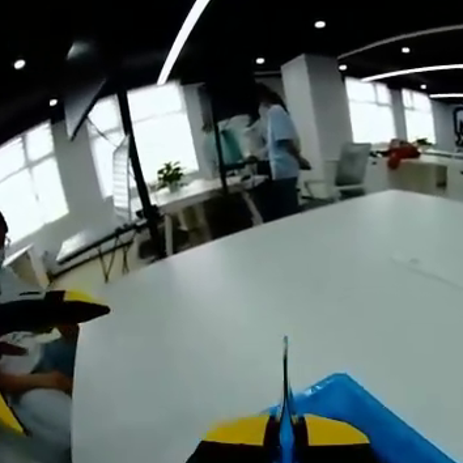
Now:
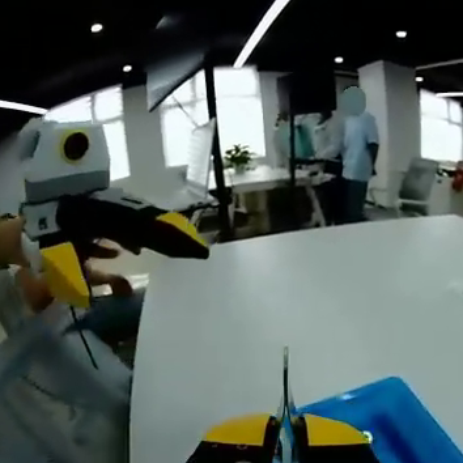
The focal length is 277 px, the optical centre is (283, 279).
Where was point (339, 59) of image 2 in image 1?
[260, 60]
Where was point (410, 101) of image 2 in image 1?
[335, 90]
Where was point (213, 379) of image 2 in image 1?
[150, 408]
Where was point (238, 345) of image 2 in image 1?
[172, 367]
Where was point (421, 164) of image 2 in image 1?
[354, 149]
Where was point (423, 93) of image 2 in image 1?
[348, 80]
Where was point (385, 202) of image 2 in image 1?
[323, 193]
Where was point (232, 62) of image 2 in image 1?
[155, 79]
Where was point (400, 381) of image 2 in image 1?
[348, 377]
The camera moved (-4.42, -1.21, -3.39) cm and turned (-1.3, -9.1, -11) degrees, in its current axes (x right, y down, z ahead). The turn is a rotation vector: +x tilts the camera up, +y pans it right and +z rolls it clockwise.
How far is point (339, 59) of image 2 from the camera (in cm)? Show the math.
Match in image 1: (260, 60)
Lens distortion: too large to triangulate
Depth ≈ 302.7 cm
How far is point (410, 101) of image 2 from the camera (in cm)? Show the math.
Match in image 1: (335, 90)
Lens distortion: too large to triangulate
Depth ≈ 288.1 cm
